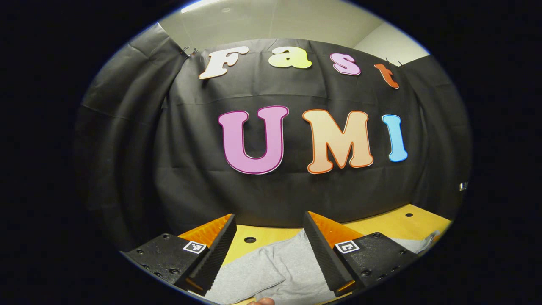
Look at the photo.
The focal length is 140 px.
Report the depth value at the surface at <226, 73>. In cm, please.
59.0 centimetres.
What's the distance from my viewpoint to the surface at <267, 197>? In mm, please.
560 millimetres.
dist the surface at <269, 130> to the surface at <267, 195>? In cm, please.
31.7 centimetres.
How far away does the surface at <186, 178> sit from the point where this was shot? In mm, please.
555 millimetres.
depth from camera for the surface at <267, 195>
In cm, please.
55.9 centimetres.
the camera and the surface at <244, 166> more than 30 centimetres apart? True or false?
True.
